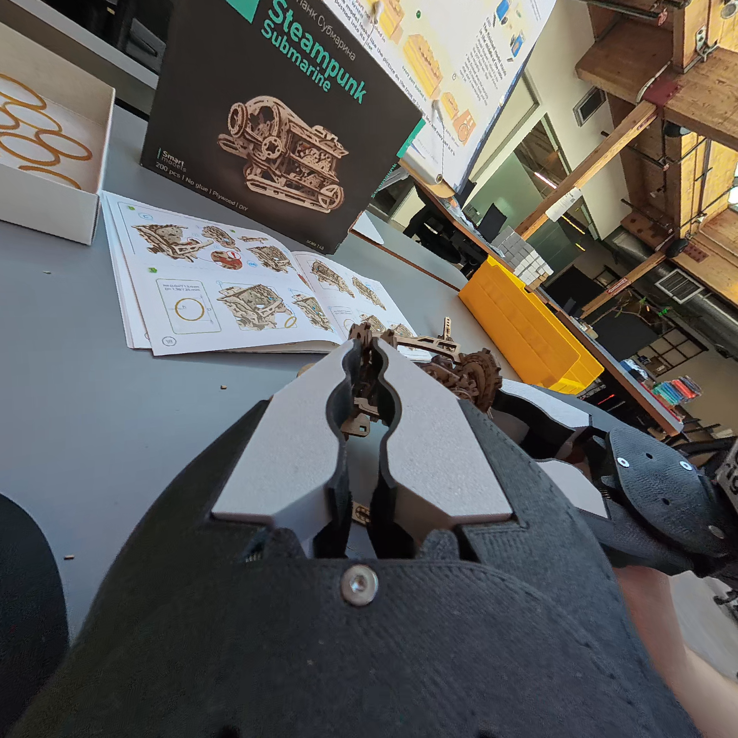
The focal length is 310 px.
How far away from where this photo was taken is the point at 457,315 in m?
0.599

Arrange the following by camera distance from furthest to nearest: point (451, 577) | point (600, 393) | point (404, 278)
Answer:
point (600, 393), point (404, 278), point (451, 577)

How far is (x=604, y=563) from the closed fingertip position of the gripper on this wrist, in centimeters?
11.7

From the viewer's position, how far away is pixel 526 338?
1.918 ft

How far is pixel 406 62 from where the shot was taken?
1.280 feet

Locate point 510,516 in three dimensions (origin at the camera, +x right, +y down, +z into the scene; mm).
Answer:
(29, 30, 64)

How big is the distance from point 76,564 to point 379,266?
1.518 feet

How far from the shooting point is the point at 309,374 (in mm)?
107

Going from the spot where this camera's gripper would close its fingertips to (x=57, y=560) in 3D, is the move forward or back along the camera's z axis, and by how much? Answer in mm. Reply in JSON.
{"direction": "back", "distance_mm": 54}

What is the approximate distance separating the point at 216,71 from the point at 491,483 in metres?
0.324

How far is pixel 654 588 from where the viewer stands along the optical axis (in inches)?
6.67

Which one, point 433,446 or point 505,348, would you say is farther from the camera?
point 505,348

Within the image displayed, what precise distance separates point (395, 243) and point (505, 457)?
0.629m

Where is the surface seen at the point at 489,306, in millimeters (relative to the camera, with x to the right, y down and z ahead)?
(250, -131, 645)

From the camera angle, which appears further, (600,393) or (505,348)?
(600,393)

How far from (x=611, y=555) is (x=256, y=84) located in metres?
0.376

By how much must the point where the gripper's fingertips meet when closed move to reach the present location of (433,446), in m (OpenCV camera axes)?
(0.017, 0.034, -0.073)

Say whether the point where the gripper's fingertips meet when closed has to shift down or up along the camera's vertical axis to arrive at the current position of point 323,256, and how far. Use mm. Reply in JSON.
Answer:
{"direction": "up", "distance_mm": 123}

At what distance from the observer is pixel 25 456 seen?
0.109m

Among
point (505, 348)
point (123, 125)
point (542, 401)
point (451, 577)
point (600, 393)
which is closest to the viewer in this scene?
point (451, 577)

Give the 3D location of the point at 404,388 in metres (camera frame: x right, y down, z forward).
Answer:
(0.012, 0.006, 0.101)

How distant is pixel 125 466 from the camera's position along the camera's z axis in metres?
0.125

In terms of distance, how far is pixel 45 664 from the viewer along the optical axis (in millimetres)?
78

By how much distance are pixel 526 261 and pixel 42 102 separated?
3533 millimetres

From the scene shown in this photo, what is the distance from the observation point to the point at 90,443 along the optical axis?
0.122m

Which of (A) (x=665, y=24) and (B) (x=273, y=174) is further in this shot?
(A) (x=665, y=24)

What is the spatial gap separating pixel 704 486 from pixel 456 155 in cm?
52.5
